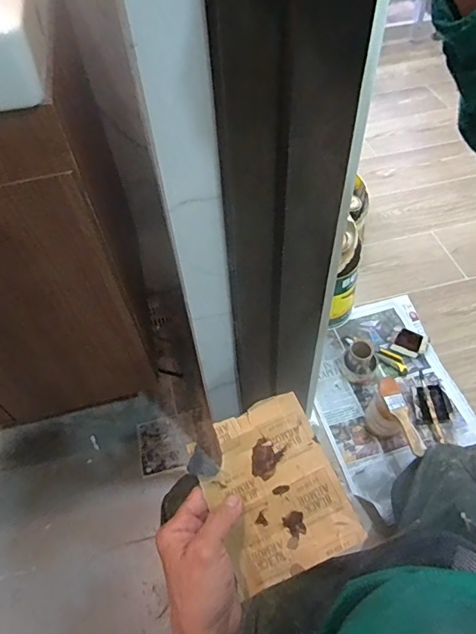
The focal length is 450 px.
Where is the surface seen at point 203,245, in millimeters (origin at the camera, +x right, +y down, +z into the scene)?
(-35, -72, 458)

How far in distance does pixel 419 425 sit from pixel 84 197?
2.725ft

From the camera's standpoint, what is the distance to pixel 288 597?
0.597 meters

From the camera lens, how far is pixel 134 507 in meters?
0.955

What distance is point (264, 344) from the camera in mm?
593

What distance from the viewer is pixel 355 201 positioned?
132.3 cm

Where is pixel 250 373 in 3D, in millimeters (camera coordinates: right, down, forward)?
(18, 83, 661)

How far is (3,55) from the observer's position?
0.400 m

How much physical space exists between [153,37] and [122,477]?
90.3 centimetres

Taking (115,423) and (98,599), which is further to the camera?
(115,423)

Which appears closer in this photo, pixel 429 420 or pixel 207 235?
pixel 207 235

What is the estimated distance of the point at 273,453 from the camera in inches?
16.15

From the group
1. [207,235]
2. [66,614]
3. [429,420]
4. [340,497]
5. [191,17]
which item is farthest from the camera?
[429,420]

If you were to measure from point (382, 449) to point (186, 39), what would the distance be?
0.893m

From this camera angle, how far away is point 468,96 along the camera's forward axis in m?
0.257

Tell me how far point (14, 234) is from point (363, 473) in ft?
2.606

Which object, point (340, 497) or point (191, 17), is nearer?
point (191, 17)

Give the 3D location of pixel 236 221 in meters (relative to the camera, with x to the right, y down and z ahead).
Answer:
(-0.002, -0.092, 0.434)

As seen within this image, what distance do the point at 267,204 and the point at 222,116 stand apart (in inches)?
3.53

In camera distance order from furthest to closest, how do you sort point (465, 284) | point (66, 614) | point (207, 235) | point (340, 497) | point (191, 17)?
point (465, 284) > point (66, 614) > point (207, 235) > point (340, 497) > point (191, 17)

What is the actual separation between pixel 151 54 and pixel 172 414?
2.892 ft

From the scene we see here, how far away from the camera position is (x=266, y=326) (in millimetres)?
564

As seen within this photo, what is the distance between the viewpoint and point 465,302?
1213mm
